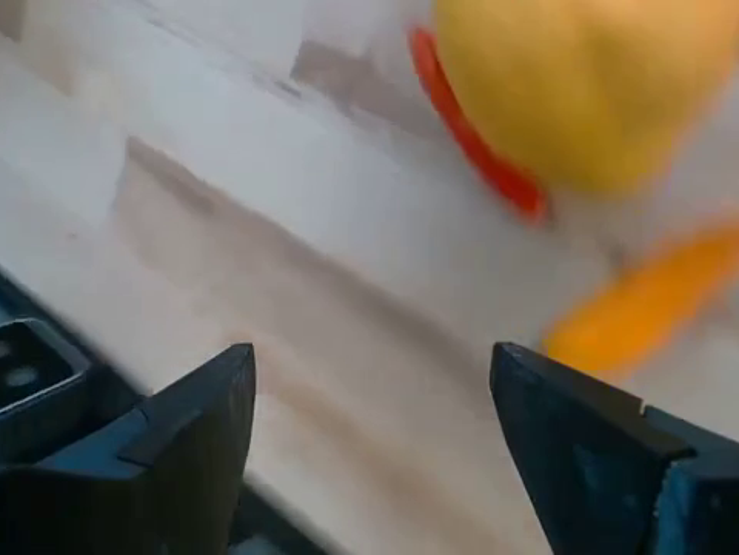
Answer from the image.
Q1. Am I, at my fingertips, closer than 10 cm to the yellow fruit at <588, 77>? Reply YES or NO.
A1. YES

